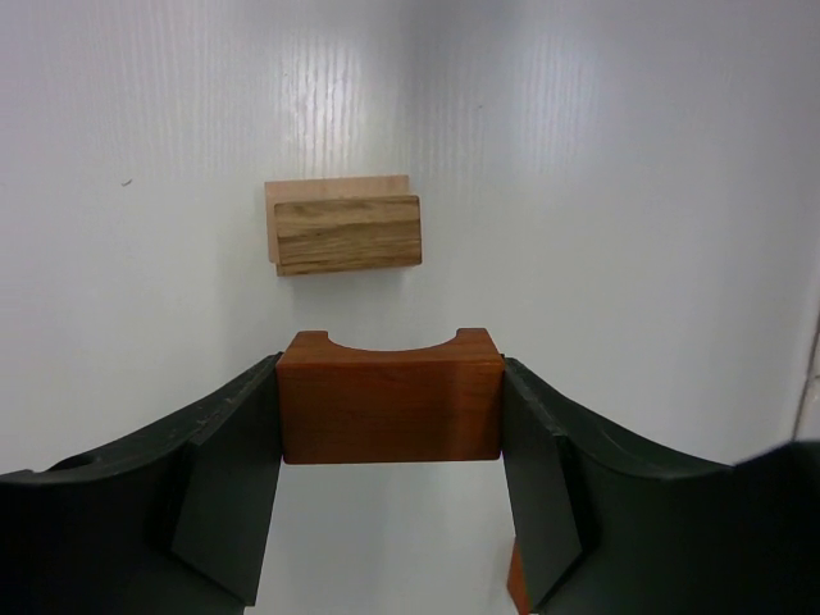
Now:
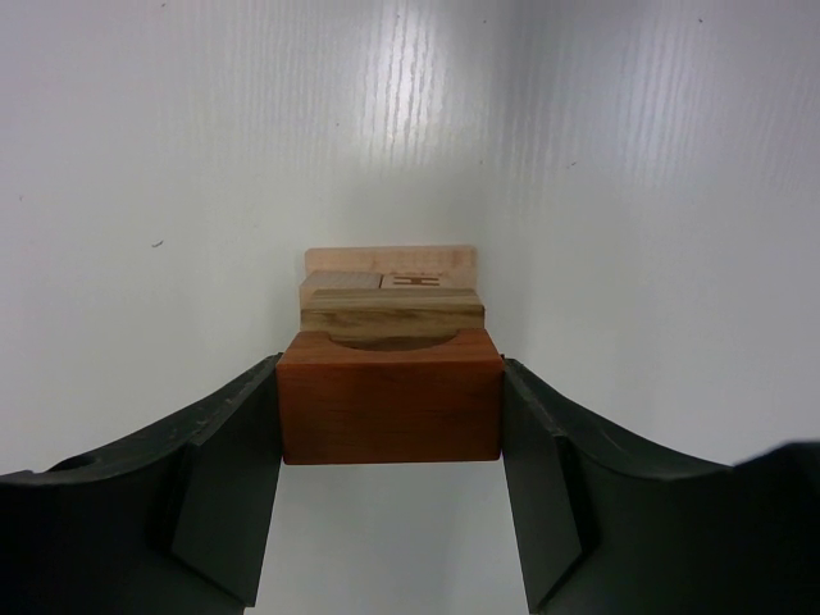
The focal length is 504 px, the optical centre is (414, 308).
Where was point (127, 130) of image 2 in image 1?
[93, 80]
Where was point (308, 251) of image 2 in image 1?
[265, 183]
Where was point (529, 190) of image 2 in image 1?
[446, 128]
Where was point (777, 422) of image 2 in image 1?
[652, 313]
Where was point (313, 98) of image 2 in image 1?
[262, 52]
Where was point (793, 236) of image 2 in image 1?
[649, 161]
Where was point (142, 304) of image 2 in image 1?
[113, 240]
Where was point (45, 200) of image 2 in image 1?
[13, 146]
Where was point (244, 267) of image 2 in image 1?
[207, 202]
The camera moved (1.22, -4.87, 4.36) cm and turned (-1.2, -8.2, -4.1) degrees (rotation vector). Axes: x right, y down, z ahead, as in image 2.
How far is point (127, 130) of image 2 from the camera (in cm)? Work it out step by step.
In image 1: (93, 80)
Lens distortion: small
Without the rotation = (93, 80) rotated by (1.2, 8.2, 4.1) degrees = (200, 66)
Shift in x = 200 − 127 = 73 px
Pixels from centre = 200 − 414 = -214 px
Depth = (focal length × move right − pixels from centre × move ahead) / shift = (504 × 1.22 − (-214) × 4.36) / 73 = (614.88 − (-933.04)) / 73 = 1547.92 / 73 = 21.2 cm
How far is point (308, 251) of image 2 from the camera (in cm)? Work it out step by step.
In image 1: (265, 183)
Lens distortion: small
Without the rotation = (265, 183) rotated by (1.2, 8.2, 4.1) degrees = (349, 168)
Shift in y = 168 − 251 = -83 px
Pixels from centre = 168 − 308 = -140 px
Depth = (focal length × move down − pixels from centre × move ahead) / shift = (504 × (-4.87) − (-140) × 4.36) / (-83) = (-2454.48 − (-610.4)) / (-83) = -1844.08 / (-83) = 22.2 cm
